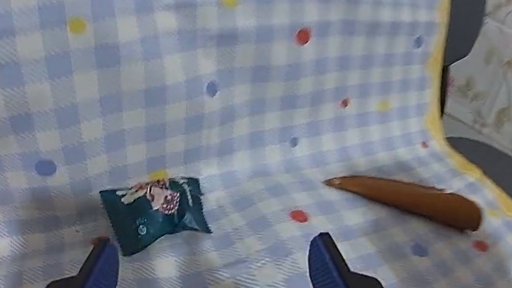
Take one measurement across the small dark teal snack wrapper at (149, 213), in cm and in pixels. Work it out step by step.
True size ≈ 7.3 cm
Edge pixels: (110, 225), (201, 199)
Size in pixels = sqrt((201 - 110)^2 + (225 - 199)^2) = 95 px
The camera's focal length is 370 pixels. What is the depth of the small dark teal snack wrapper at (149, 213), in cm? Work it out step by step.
Distance = focal length * true size / size in pixels = 370 * 7.3 / 95 = 28.4 cm
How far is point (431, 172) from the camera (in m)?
0.343
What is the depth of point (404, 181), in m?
0.331
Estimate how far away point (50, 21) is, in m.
0.187
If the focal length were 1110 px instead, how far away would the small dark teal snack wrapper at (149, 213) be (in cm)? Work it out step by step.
Distance = focal length * true size / size in pixels = 1110 * 7.3 / 95 = 85.3 cm
